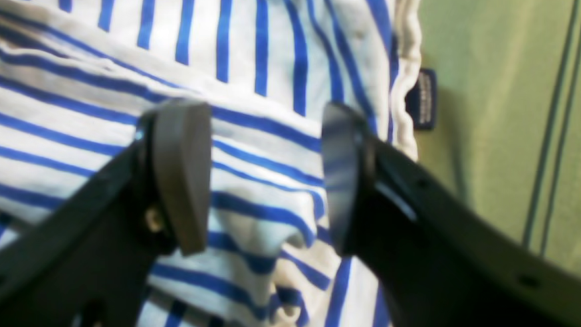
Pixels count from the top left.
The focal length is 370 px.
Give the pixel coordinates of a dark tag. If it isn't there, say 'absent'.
(423,98)
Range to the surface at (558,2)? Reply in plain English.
Along the camera's viewing axis, the surface at (558,2) is 205 mm out.
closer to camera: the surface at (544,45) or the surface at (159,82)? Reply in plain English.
Of the surface at (159,82) and the surface at (544,45), the one nearer the lens is the surface at (159,82).
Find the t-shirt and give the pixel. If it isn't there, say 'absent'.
(38,82)
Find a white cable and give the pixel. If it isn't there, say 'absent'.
absent
